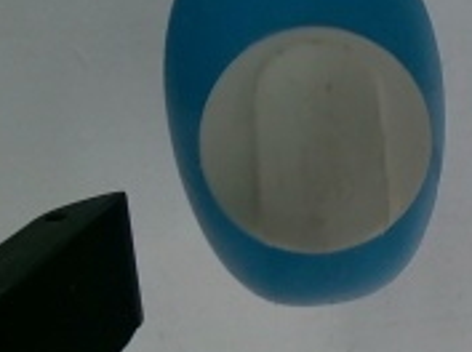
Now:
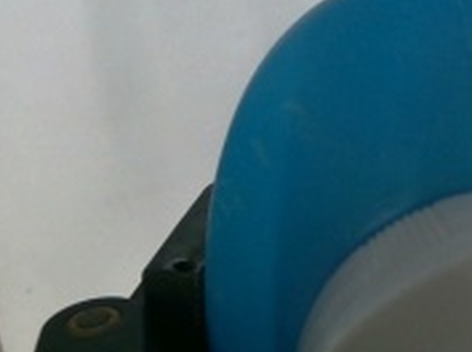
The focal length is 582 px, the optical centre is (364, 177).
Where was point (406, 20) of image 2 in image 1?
moved
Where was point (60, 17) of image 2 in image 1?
out of view
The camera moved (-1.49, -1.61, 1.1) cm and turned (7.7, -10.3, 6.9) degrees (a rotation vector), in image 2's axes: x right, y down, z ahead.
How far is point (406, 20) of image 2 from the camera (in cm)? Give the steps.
Same point in image 1: it moved, so can't triangulate
Depth by eye ≈ 9.1 cm
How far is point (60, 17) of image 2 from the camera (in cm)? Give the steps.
Same point in image 1: out of view, so can't triangulate
Depth by eye ≈ 25.0 cm
